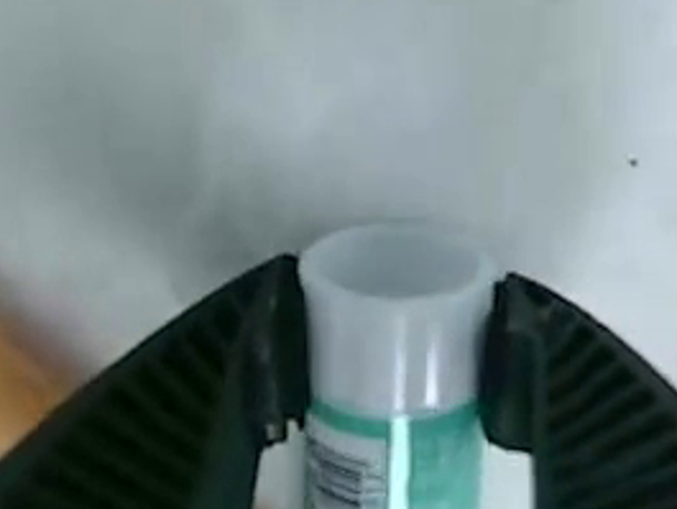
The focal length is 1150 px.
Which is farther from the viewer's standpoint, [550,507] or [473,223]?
[473,223]

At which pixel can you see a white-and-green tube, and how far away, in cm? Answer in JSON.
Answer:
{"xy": [387, 487], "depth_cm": 13.1}

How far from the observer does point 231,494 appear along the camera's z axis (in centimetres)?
10.9

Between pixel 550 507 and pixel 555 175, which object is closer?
pixel 550 507

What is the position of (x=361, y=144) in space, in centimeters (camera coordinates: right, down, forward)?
(0.3, -1.3, 14.0)

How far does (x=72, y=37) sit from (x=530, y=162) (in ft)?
0.19

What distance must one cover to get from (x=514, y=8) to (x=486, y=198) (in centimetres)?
2.5

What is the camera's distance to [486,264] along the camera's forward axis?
126 millimetres

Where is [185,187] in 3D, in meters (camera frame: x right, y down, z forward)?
(-0.019, -0.008, 0.143)

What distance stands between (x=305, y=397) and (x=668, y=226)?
5.2 centimetres

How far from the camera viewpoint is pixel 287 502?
6.38 inches

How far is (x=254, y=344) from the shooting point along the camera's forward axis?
0.12 metres

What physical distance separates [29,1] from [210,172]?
0.03 metres

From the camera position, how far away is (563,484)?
0.10m

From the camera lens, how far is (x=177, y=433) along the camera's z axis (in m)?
0.11

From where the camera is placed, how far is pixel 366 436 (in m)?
0.13

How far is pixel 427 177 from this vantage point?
142mm

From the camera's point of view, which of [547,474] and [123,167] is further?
[123,167]
